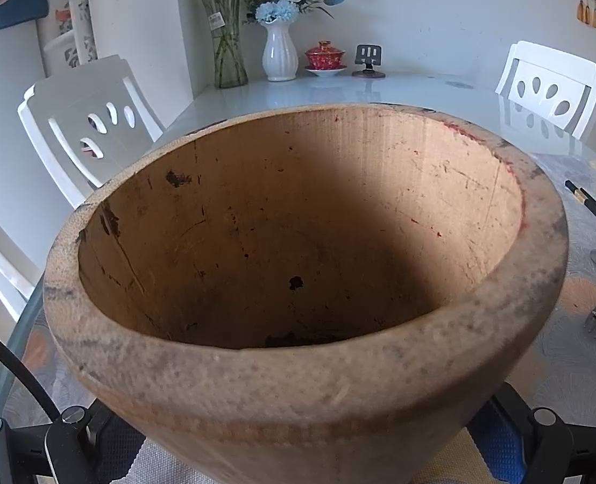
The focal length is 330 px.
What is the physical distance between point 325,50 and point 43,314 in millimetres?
868

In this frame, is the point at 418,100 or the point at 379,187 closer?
the point at 379,187

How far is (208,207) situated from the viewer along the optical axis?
3.57 inches

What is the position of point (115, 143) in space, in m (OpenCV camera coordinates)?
(-0.341, -0.186, 0.532)

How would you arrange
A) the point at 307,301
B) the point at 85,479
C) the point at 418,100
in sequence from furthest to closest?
1. the point at 418,100
2. the point at 307,301
3. the point at 85,479

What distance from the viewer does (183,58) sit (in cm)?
68.1

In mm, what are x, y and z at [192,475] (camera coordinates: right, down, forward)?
(-47, 102, 114)

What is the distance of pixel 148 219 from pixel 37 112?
0.451m

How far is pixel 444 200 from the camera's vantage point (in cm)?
8.3

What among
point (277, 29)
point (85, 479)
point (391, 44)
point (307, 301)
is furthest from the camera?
point (391, 44)

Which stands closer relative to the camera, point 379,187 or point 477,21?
point 379,187

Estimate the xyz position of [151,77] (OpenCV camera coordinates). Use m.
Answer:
(-0.369, -0.415, 0.699)

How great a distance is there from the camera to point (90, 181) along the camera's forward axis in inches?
17.34

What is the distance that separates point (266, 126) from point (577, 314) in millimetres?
222

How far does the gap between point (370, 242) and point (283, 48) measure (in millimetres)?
821

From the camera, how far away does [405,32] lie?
2.694ft

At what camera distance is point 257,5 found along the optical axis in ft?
2.311

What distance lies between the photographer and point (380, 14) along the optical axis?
0.785 m

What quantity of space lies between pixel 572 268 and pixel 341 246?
215 millimetres

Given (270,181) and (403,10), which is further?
(403,10)

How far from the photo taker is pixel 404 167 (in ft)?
0.291

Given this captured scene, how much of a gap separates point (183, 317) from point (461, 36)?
1146 mm

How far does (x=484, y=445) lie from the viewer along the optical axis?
6.8 cm
